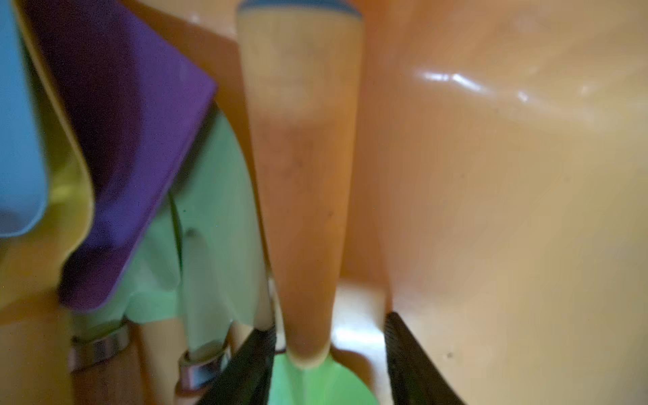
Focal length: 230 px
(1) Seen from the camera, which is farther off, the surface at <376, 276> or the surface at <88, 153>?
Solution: the surface at <376, 276>
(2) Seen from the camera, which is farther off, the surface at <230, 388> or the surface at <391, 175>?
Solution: the surface at <391, 175>
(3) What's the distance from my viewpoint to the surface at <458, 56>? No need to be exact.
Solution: 7 centimetres
